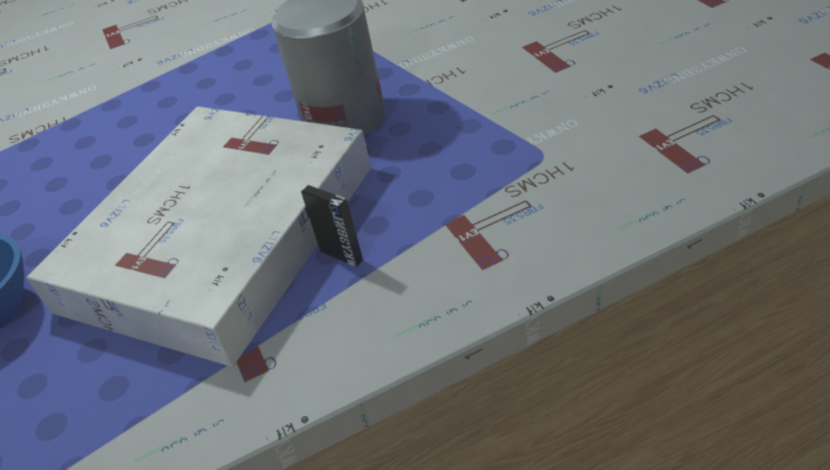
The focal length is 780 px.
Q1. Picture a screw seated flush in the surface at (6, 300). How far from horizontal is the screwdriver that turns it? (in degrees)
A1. 22°

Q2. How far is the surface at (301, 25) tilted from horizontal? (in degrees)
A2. 3°

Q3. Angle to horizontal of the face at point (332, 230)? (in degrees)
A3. 90°

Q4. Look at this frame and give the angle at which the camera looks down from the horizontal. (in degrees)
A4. 43°

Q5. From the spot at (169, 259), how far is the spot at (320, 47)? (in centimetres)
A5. 20 centimeters

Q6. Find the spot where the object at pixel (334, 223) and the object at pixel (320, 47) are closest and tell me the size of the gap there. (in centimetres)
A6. 12 centimeters

